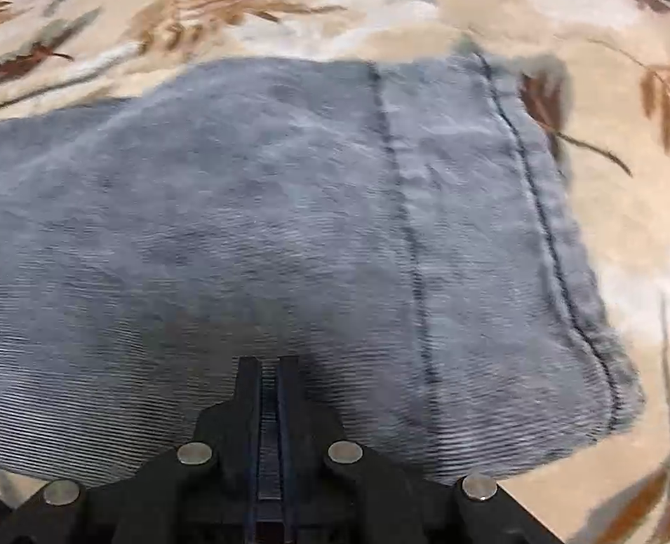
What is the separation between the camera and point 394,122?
0.164 metres

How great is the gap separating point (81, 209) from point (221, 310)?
0.078m

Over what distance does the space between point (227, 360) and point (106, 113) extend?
15.1 centimetres

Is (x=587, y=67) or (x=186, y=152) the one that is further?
(x=587, y=67)

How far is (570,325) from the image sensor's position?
12.6cm

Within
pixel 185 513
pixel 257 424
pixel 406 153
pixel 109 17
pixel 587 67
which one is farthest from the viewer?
pixel 109 17

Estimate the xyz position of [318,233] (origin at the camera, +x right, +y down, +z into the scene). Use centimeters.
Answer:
(-0.5, -1.3, 14.3)

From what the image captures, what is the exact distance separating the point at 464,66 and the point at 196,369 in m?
0.170

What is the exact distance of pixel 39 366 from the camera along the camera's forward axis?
0.421 feet

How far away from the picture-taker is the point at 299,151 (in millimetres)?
156

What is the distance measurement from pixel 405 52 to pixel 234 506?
0.671 feet

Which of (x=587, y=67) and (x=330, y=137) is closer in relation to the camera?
(x=330, y=137)

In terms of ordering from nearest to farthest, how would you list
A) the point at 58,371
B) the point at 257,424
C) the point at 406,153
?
the point at 257,424
the point at 58,371
the point at 406,153

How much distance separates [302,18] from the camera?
23.2cm

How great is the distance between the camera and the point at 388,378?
0.405 ft

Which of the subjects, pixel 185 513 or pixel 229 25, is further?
pixel 229 25

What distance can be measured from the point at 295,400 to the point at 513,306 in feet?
0.250

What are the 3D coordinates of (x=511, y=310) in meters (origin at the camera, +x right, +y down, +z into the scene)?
(0.057, 0.013, 0.130)

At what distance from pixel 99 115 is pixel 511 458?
0.234 metres

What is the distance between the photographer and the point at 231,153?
0.514 feet

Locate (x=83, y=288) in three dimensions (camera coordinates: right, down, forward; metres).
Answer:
(-0.092, 0.007, 0.139)

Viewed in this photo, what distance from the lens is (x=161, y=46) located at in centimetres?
23.1

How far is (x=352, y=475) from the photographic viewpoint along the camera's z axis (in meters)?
0.075
